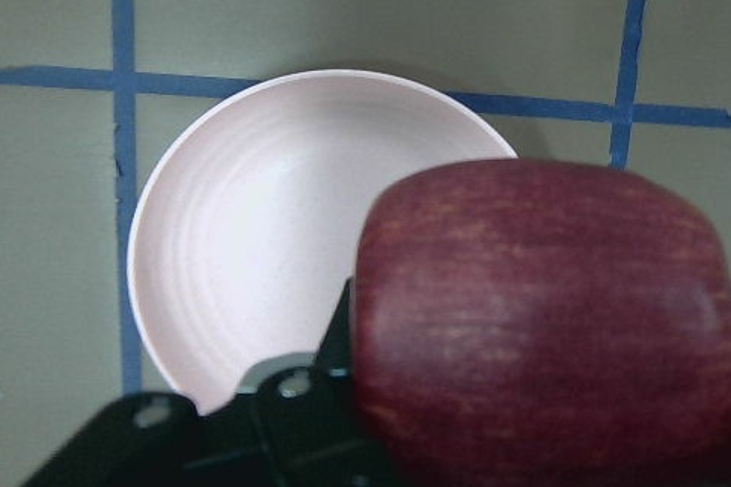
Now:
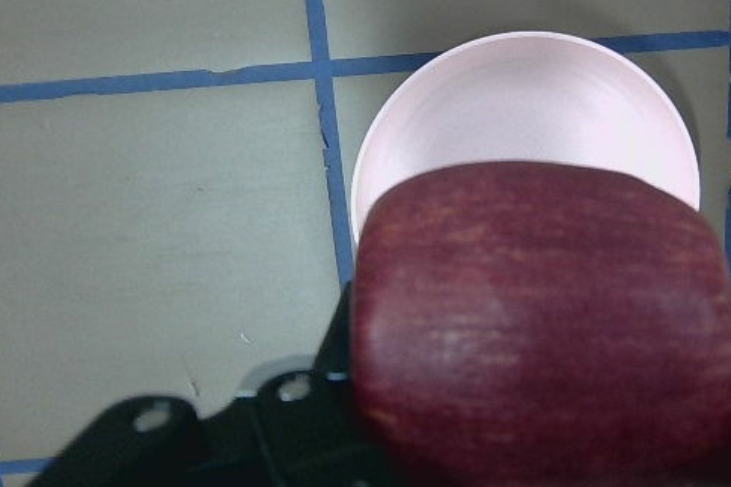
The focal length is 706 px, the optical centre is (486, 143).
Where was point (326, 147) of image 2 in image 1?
[118, 172]
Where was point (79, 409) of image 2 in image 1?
out of view
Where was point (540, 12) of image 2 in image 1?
[395, 52]
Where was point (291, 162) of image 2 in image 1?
[73, 186]
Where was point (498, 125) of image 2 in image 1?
[329, 177]
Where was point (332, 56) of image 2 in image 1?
[138, 68]
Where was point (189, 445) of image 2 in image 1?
on the gripper
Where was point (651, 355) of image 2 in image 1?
moved
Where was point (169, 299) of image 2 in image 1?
out of view
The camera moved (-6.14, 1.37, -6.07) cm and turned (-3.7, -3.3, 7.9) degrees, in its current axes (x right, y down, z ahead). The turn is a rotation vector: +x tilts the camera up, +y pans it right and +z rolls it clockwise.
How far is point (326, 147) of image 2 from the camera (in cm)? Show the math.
In image 1: (118, 172)
Lens distortion: small
Without the rotation = (118, 172) rotated by (3.7, 3.3, -7.9) degrees = (173, 172)
Parallax in x = 173 - 326 = -153 px
Pixels from centre = 173 - 486 = -313 px
Depth = (focal length * move right - pixels from centre * move ahead) / parallax = (706 * (-6.14) - (-313) * (-6.07)) / (-153) = (-4334.84 - 1899.91) / (-153) = -6234.75 / (-153) = 40.8 cm
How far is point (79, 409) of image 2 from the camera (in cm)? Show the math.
In image 1: out of view, so can't triangulate
Estimated depth ~ 43.8 cm
